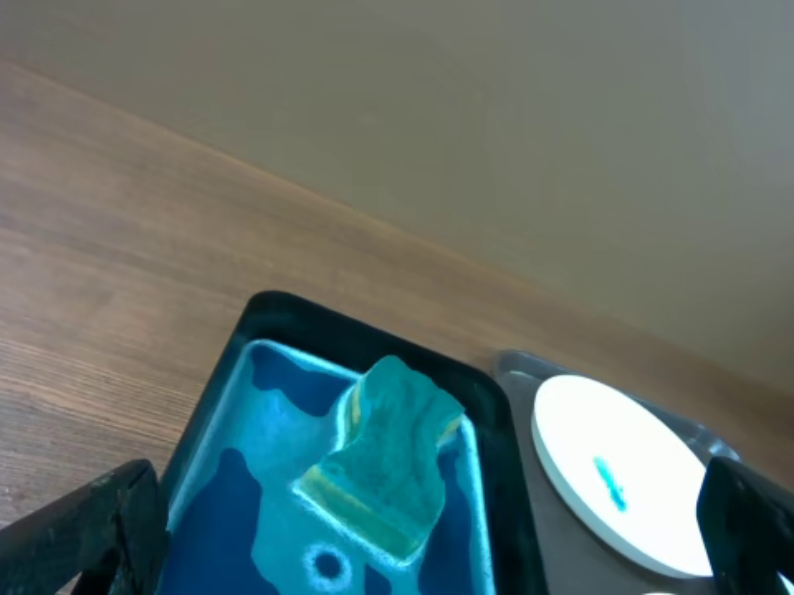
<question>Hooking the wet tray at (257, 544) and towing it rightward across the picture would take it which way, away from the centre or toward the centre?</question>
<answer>toward the centre</answer>
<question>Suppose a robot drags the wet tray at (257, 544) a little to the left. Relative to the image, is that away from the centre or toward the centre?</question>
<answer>away from the centre</answer>
